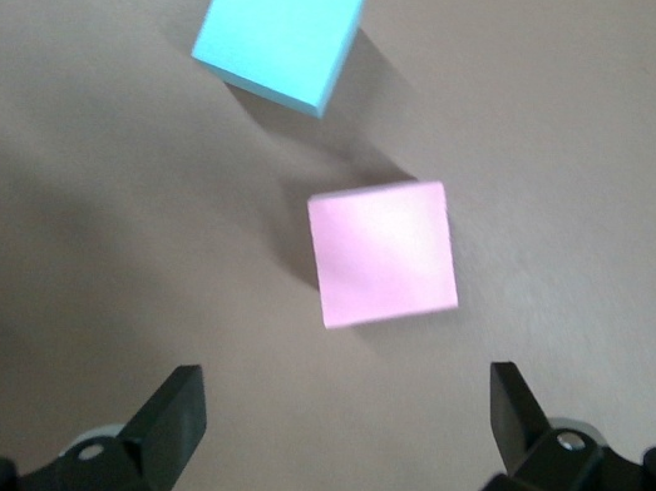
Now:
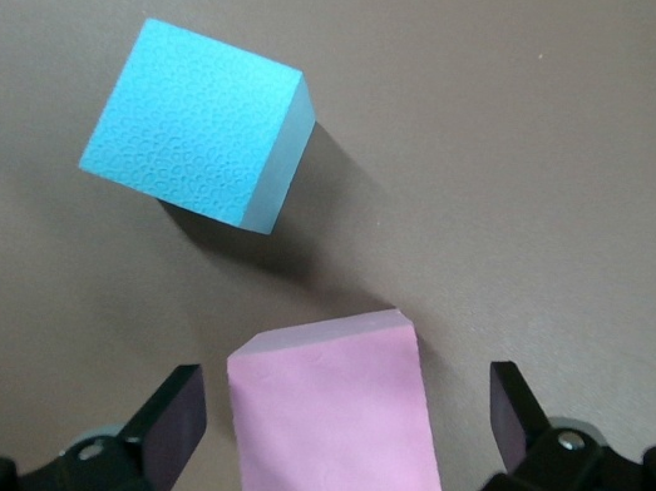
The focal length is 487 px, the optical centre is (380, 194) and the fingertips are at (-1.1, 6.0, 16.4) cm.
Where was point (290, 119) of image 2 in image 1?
[352, 26]
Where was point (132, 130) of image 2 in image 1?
[232, 28]
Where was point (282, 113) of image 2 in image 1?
[348, 20]
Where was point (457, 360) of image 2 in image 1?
[462, 220]
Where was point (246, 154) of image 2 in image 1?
[319, 54]
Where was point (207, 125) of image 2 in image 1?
[291, 27]
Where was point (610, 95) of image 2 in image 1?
[600, 14]
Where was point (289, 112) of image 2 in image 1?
[352, 19]
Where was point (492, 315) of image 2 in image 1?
[491, 188]
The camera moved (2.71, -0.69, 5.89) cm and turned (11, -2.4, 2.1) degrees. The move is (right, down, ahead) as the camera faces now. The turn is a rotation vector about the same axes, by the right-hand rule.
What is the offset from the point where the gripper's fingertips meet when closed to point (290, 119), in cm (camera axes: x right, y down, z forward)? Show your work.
In image 1: (352, 26)
Lens distortion: small
Corrected for the turn = (352, 26) rotated by (-11, 2.4, -2.1) degrees = (369, 126)
Shift in x = 369 − 290 = 79 px
Pixels from centre = 369 − 380 = -11 px
Depth = (focal length × move right − pixels from centre × move ahead) ÷ shift = (487 × 2.71 − (-11) × 5.89) ÷ 79 = (1319.77 − (-64.79)) ÷ 79 = 1384.56 ÷ 79 = 17.5 cm
Right of the camera = (x − centre x) × depth ÷ focal length = (290 − 380) × 17.5 ÷ 487 = -3.2 cm
Down from the camera = (y − centre y) × depth ÷ focal length = (119 − 194) × 17.5 ÷ 487 = -2.7 cm
Offset = (right, down, depth) − fingertips = (-3.2, -2.7, 17.5) − (-1.1, 6.0, 16.4) = (-2.1, -8.7, 1.1) cm
Between the fingers? no
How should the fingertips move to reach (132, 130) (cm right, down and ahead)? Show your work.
In image 1: (232, 28)
Lens distortion: small
Corrected for the turn = (232, 28) rotated by (-11, 2.4, -2.1) degrees = (256, 133)
Shift in x = 256 − 132 = 124 px
Pixels from centre = 256 − 380 = -124 px
Depth = (focal length × move right − pixels from centre × move ahead) ÷ shift = (487 × 2.71 − (-124) × 5.89) ÷ 124 = (1319.77 − (-730.36)) ÷ 124 = 2050.13 ÷ 124 = 16.5 cm
Right of the camera = (x − centre x) × depth ÷ focal length = (132 − 380) × 16.5 ÷ 487 = -8.4 cm
Down from the camera = (y − centre y) × depth ÷ focal length = (130 − 194) × 16.5 ÷ 487 = -2.2 cm
Offset = (right, down, depth) − fingertips = (-8.4, -2.2, 16.5) − (-1.1, 6.0, 16.4) = (-7.3, -8.2, 0.1) cm
Between the fingers? no
